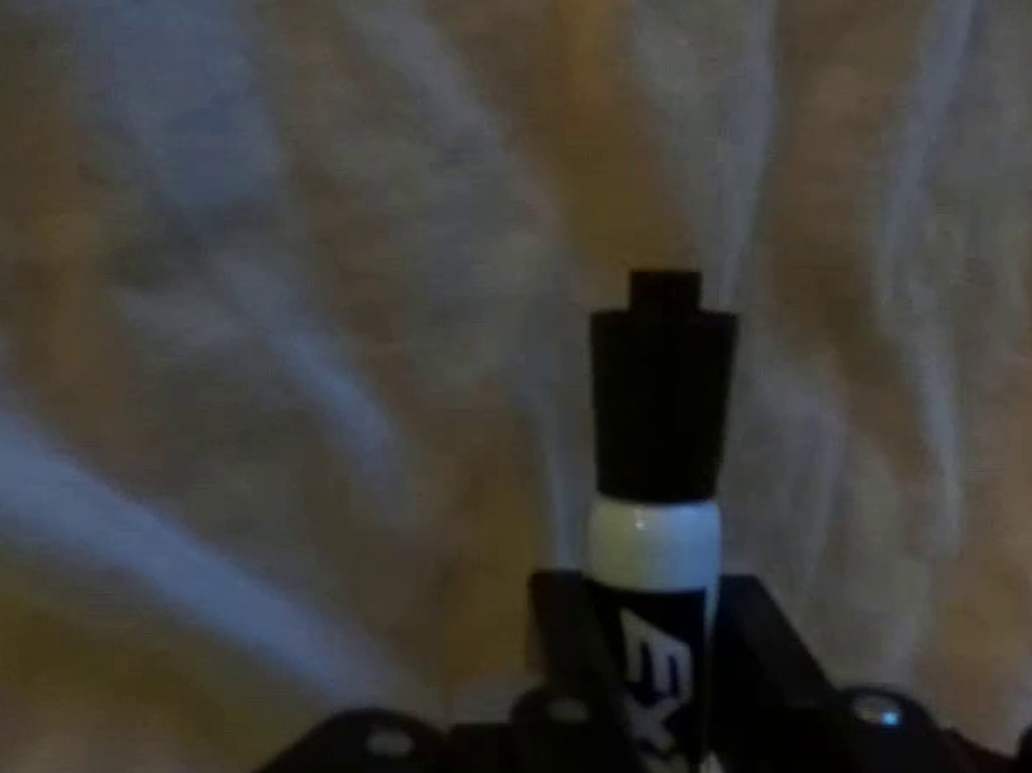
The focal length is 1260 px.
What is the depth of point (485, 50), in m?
0.15
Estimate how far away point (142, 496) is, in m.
0.16
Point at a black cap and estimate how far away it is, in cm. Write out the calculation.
Pixel: (663, 342)
Edges: (663, 271), (663, 503)
Size in pixels = 503 - 271 = 232 px
True size: about 2.7 cm
Distance from the camera = focal length * true size / size in pixels = 1260 * 2.7 / 232 = 14.7 cm
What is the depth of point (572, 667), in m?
0.14
